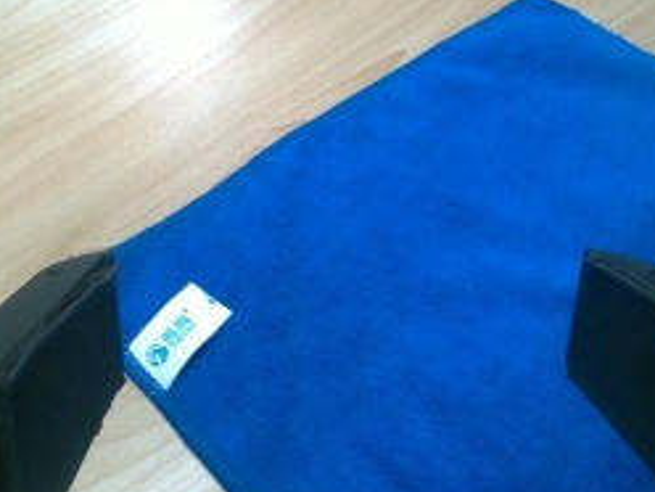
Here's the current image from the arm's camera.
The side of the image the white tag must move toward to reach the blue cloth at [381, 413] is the right.
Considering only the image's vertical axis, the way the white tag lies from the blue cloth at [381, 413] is up.
